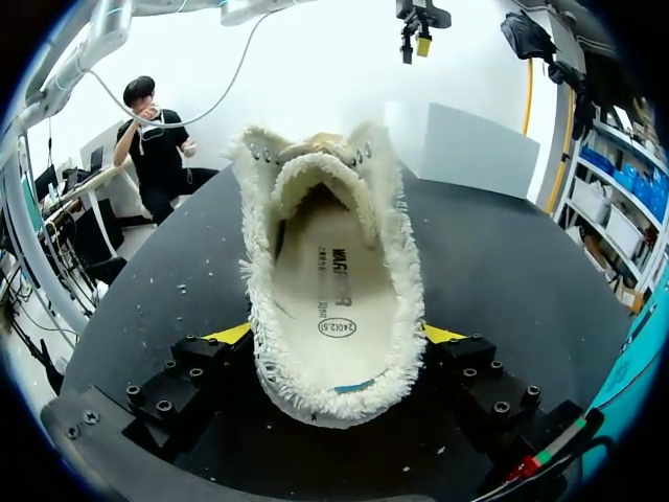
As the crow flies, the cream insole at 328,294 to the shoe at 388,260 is 3.7cm.
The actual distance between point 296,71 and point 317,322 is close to 156.1cm.
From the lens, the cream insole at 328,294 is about 11.2cm away.
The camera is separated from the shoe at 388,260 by 9.3cm.
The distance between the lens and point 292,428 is 7.4cm.
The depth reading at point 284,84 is 113.5cm.
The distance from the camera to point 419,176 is 35.8cm.
